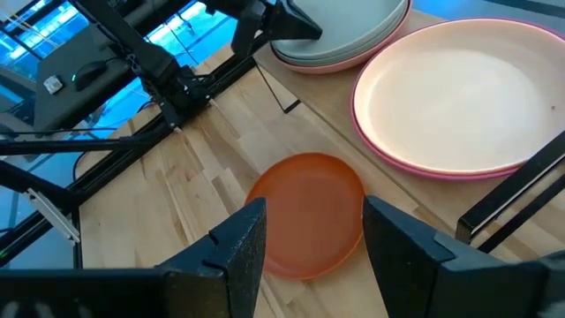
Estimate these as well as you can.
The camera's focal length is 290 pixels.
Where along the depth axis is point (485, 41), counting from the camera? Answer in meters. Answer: 0.289 m.
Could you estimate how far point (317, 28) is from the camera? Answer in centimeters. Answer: 37.1 cm.
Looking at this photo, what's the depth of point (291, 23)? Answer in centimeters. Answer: 36.0 cm.
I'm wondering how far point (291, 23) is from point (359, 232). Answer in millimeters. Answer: 283 mm.
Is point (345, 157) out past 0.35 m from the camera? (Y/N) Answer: Y.
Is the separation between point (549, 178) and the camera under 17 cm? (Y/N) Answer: N.
